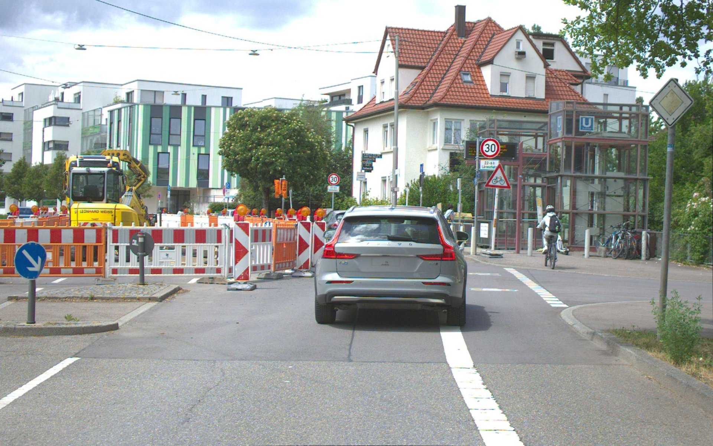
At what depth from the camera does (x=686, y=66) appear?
631 inches

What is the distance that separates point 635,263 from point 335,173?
4042 centimetres

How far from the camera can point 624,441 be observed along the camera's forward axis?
27.3ft

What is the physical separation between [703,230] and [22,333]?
90.2ft

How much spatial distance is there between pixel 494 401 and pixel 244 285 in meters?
12.2

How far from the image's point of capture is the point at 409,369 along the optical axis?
1170cm

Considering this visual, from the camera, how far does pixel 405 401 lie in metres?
9.82

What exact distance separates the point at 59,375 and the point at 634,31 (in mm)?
8233

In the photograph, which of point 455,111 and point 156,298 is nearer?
point 156,298

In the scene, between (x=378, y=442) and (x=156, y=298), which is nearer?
(x=378, y=442)

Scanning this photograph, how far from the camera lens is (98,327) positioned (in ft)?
46.5

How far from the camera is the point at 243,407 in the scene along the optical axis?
30.7 ft

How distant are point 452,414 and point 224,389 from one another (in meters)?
2.11

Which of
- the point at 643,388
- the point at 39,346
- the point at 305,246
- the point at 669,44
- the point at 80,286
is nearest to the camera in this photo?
the point at 643,388

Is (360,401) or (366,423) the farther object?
(360,401)

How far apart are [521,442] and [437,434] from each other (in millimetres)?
595

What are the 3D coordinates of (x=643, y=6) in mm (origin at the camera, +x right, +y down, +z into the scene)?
(3581, -2610, 15761)

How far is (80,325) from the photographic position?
1428cm

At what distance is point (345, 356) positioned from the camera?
497 inches

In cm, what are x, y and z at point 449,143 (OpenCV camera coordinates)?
(531, -417, 7096)

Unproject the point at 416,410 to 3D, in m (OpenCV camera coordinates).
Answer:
(0.47, 1.42, 9.48)

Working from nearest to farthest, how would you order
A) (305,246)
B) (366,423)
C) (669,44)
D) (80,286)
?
(366,423) → (669,44) → (80,286) → (305,246)

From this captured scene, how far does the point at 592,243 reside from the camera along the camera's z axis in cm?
4200
